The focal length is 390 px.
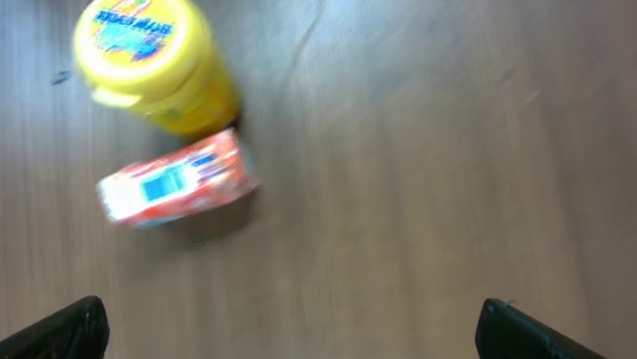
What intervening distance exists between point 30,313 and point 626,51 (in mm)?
418

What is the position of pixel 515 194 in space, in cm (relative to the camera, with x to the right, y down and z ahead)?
(12.1, 0.9, 24.5)

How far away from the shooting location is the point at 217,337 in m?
0.24

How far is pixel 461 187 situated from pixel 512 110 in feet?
0.19

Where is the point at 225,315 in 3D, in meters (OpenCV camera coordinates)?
(-0.059, 0.085, 0.238)

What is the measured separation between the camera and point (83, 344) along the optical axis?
0.08 metres

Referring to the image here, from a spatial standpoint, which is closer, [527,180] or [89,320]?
[89,320]

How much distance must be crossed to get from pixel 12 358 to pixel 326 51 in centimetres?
22.9

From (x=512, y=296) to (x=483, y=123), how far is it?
10.7cm

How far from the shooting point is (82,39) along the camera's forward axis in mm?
154

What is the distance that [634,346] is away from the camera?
0.24m

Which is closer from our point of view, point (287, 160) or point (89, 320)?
point (89, 320)

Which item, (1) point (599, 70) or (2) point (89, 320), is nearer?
(2) point (89, 320)

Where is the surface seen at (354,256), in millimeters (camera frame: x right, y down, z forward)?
(22, 48, 241)

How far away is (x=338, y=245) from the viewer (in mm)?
241

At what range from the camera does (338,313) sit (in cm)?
23.8

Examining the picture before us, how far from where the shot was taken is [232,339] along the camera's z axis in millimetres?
237

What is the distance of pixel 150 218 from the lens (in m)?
0.20

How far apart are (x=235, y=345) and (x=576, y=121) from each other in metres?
0.25

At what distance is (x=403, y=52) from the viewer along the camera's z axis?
25.2 centimetres

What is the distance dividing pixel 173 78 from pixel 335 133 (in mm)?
117
